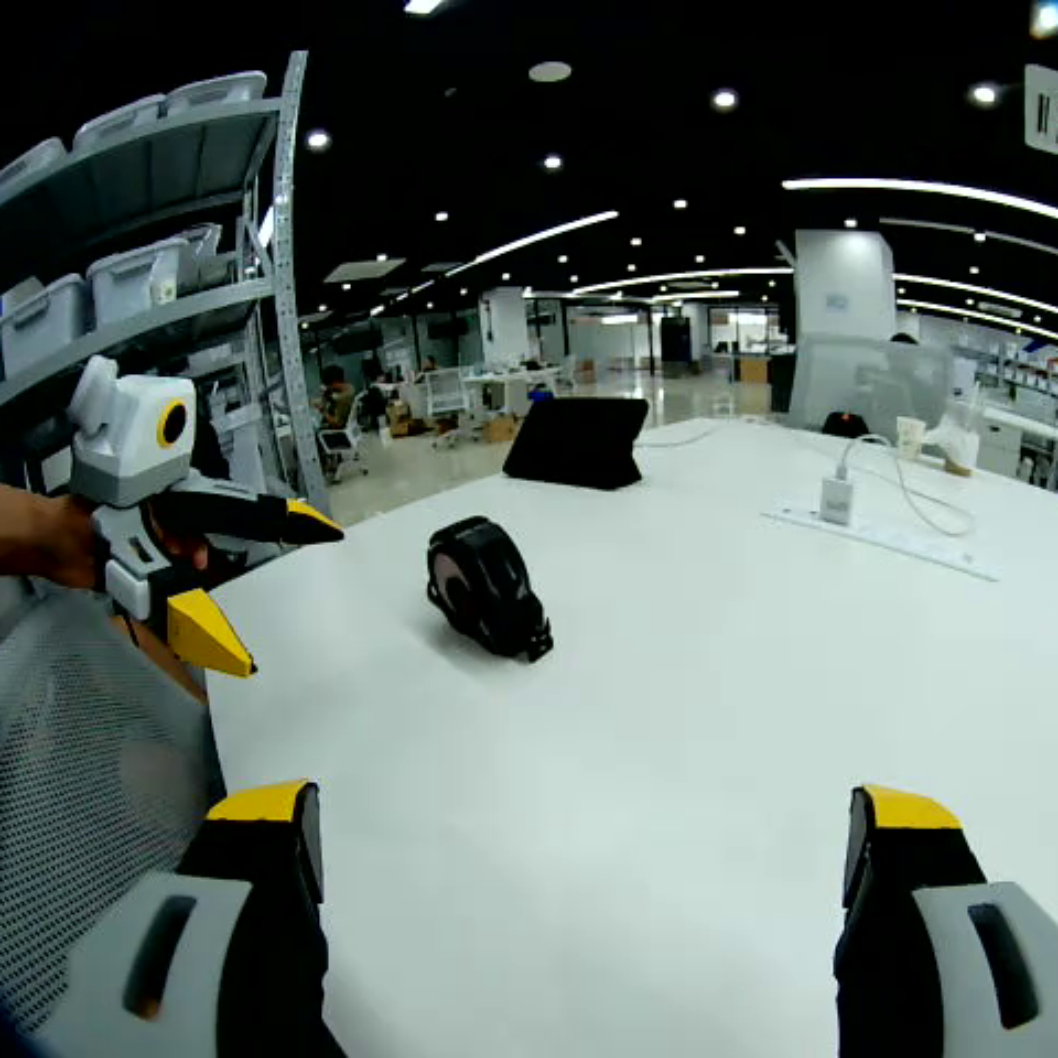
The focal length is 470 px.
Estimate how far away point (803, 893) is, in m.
0.147
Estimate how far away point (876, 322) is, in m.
4.021
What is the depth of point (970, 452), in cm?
65.3
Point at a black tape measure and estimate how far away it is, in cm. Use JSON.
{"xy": [479, 585], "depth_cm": 30.6}
